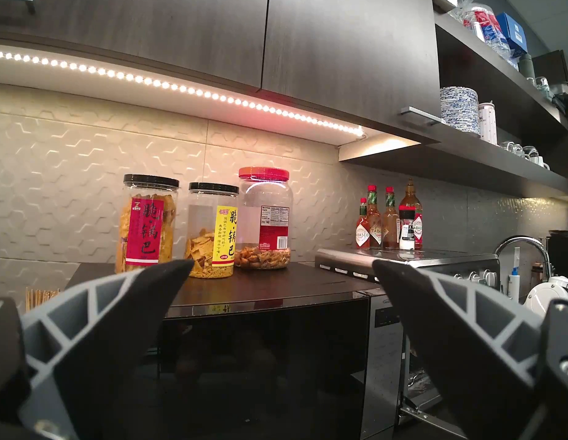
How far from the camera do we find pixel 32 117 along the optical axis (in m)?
0.535

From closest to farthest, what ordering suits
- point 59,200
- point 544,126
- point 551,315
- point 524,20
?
point 551,315, point 59,200, point 544,126, point 524,20

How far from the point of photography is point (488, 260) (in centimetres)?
69.2

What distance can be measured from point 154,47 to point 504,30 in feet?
4.641

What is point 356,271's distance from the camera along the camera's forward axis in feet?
2.213

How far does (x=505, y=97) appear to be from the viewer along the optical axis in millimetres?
1134

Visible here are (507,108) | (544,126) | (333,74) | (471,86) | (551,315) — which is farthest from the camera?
(544,126)

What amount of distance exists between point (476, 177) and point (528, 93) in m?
0.466

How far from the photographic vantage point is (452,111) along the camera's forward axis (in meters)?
0.888

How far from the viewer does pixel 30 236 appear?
550mm

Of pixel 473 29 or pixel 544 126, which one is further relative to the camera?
pixel 544 126

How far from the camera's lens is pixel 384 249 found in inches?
30.96

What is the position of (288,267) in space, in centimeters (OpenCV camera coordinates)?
(1.3, 11.3, 70.4)

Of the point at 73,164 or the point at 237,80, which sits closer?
the point at 237,80

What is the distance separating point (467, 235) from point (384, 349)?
1.120 metres

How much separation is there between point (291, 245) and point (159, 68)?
591 mm

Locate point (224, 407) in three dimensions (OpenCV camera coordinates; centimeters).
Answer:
(-7.1, 22.7, 35.4)

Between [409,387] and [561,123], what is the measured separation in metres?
1.692

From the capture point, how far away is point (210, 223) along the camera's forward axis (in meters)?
0.540

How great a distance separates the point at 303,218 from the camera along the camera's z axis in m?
0.880

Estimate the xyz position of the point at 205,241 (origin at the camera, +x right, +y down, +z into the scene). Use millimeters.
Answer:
(-140, 40, 538)

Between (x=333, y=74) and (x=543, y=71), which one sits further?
(x=543, y=71)

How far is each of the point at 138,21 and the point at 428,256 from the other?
2.292 feet
